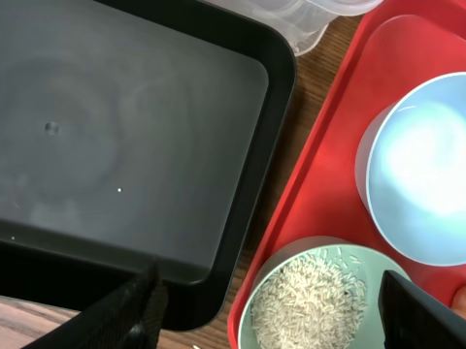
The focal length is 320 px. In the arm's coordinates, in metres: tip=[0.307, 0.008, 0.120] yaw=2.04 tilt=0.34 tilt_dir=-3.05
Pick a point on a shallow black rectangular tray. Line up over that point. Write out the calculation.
Shallow black rectangular tray: at (108, 127)
Where the gripper would land: (250, 209)
Offset right in the image ~ -0.091 m
Offset up in the image ~ 0.047 m
Image right, in the arm's axes = (cos(yaw), sin(yaw)) = (cos(2.04), sin(2.04)) = (-0.452, 0.892)
Image up, in the arm's axes = (-sin(yaw), cos(yaw)) = (-0.892, -0.452)
Move = offset right * image right + offset up * image up = -0.091 * (-0.452, 0.892) + 0.047 * (-0.892, -0.452) = (-0.001, -0.102) m
New position = tip + move = (0.307, 0.008) + (-0.001, -0.102) = (0.306, -0.094) m
Distance to move = sqrt((-0.001)**2 + (-0.102)**2) = 0.102 m
Lined up before the move (within 0.02 m)? 0.102 >= 0.02, so no
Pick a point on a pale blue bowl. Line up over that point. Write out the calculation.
Pale blue bowl: at (456, 165)
Where the gripper would land: (250, 209)
Offset right in the image ~ 0.160 m
Offset up in the image ~ 0.021 m
Image right, in the arm's axes = (cos(yaw), sin(yaw)) = (cos(2.04), sin(2.04)) = (-0.452, 0.892)
Image up, in the arm's axes = (-sin(yaw), cos(yaw)) = (-0.892, -0.452)
Move = offset right * image right + offset up * image up = 0.160 * (-0.452, 0.892) + 0.021 * (-0.892, -0.452) = (-0.091, 0.133) m
New position = tip + move = (0.307, 0.008) + (-0.091, 0.133) = (0.216, 0.141) m
Distance to move = sqrt((-0.091)**2 + 0.133**2) = 0.161 m
Lined up before the move (within 0.02 m)? 0.161 >= 0.02, so no
